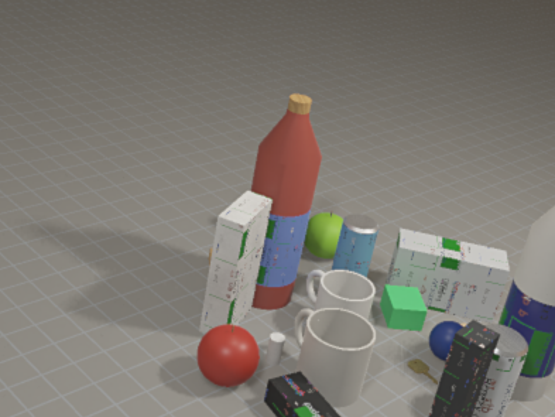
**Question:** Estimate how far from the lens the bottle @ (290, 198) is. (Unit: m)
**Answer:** 1.25 meters

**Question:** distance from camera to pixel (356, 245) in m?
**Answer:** 1.33 meters

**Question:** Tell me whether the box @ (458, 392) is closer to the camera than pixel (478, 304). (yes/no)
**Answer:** yes

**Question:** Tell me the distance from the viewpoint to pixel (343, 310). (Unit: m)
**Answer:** 1.21 meters

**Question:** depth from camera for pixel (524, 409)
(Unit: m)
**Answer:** 1.24 meters

